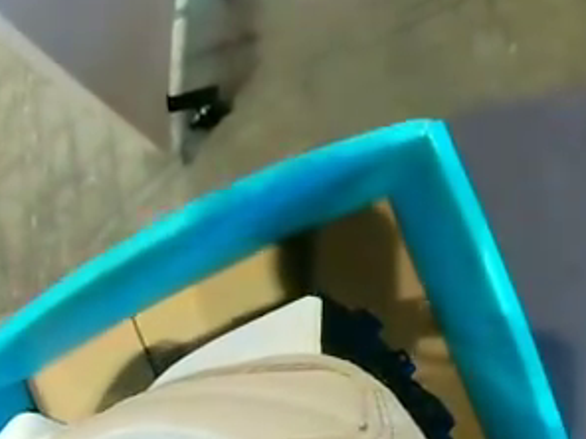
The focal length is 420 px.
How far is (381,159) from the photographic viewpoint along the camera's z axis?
18.0cm

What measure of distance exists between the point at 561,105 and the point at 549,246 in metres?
0.128

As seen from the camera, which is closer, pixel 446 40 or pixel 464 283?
pixel 464 283

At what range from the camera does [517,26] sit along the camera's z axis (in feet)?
3.633

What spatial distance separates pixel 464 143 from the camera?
0.979 ft

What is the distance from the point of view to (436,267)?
0.733ft

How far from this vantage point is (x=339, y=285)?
11.30 inches

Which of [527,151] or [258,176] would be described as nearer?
[258,176]

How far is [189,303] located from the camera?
297mm

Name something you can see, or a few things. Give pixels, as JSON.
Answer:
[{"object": "box", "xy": [472, 287]}]

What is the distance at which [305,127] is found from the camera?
43.82 inches

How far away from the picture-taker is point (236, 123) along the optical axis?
1140mm

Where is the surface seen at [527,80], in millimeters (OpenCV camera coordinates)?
(658, -454, 1070)

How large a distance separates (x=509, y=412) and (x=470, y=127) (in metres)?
0.216

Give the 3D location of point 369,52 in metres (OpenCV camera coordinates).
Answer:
(0.183, -0.486, 1.133)

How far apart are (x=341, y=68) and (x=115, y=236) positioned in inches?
30.62

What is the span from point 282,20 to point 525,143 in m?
1.068

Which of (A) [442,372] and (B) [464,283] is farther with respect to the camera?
(A) [442,372]
